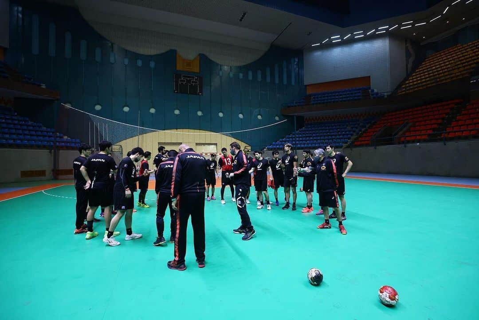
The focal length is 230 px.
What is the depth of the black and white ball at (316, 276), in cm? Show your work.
Opposite edges: (315, 268), (315, 285)
True size ≈ 24.4 cm
Size in the image = 285 − 268 = 17 px
Distance = focal length × true size / size in the image = 230 × 24.4 / 17 = 330.1 cm
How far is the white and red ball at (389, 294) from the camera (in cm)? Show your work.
Opposite edges: (388, 285), (388, 306)
True size ≈ 24.7 cm
Size in the image = 306 − 285 = 21 px
Distance = focal length × true size / size in the image = 230 × 24.7 / 21 = 270.5 cm
